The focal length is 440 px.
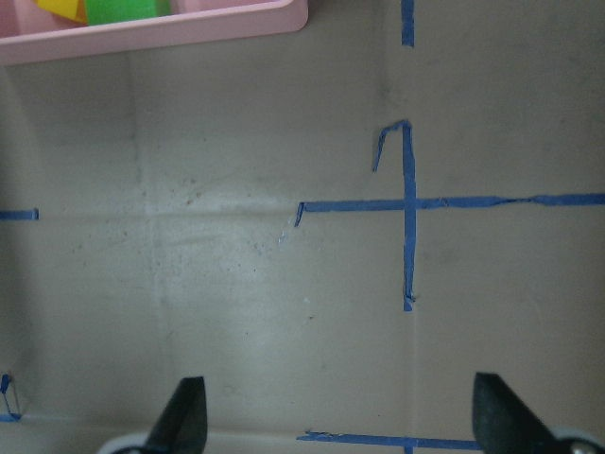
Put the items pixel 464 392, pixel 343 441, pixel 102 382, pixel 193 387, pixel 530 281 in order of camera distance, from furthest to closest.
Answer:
1. pixel 102 382
2. pixel 343 441
3. pixel 464 392
4. pixel 530 281
5. pixel 193 387

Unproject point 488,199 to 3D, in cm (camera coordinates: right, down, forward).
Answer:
(15.8, -2.2, 38.4)

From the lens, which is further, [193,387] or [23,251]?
[23,251]

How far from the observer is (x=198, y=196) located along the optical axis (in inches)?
16.59

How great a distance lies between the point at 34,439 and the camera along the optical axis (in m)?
0.51

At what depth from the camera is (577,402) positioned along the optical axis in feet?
1.33

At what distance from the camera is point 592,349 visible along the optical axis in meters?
0.40

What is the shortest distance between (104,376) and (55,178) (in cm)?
21.9

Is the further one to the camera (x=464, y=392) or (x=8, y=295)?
(x=8, y=295)

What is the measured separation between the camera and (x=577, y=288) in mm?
387

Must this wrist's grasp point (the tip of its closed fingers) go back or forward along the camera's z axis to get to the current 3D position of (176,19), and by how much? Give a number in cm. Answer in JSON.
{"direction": "forward", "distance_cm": 13.6}

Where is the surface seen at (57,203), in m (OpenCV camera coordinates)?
(-0.256, -0.021, 0.444)

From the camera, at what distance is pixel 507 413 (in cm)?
12.1

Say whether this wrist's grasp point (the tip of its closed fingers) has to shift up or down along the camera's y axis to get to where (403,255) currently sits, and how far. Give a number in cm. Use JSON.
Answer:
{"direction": "up", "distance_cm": 3.1}

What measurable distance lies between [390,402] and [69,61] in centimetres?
45.4

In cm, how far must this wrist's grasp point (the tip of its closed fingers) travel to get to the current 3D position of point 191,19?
25.8

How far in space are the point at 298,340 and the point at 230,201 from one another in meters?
0.15

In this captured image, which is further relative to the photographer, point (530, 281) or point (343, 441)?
point (343, 441)

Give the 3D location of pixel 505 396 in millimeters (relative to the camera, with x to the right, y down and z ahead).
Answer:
(58, 50, 127)

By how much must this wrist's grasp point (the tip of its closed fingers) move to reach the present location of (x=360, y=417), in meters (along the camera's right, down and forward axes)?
(0.042, 0.136, 0.282)

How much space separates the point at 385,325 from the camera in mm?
419

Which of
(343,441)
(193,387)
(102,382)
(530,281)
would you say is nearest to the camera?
(193,387)

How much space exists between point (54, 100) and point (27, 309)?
22.7cm

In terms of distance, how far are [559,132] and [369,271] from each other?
0.660ft

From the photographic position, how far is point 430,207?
39.2 cm

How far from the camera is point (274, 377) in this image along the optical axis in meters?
0.45

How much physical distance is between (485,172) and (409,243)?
90mm
